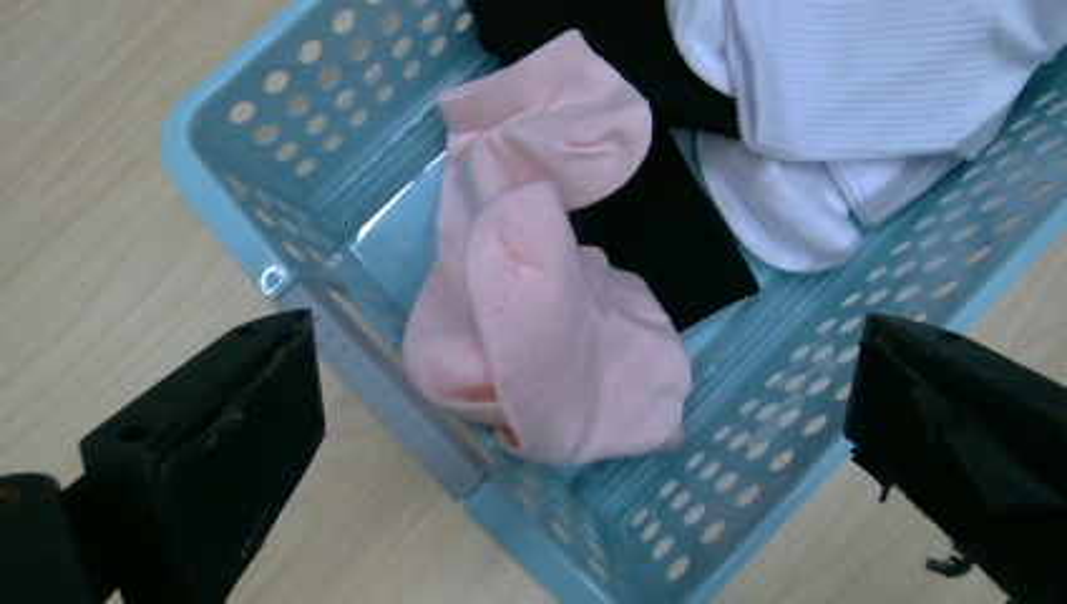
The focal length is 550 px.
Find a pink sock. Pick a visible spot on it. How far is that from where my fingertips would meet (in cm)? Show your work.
Where the fingertips would meet: at (580, 338), depth ~ 11.4 cm
Pink sock: at (590, 371), depth ~ 18.9 cm
Forward = object depth - fingertip depth = 18.9 - 11.4 = 7.5 cm
Right of the fingertips ~ 1.0 cm
Down from the fingertips ~ 1.6 cm
Total distance = sqrt(forward**2 + right**2 + down**2) = sqrt(7.5**2 + 1.0**2 + 1.6**2) = 7.7 cm
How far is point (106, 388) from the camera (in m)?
0.24
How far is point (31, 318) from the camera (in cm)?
24.1
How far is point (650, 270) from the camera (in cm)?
23.2
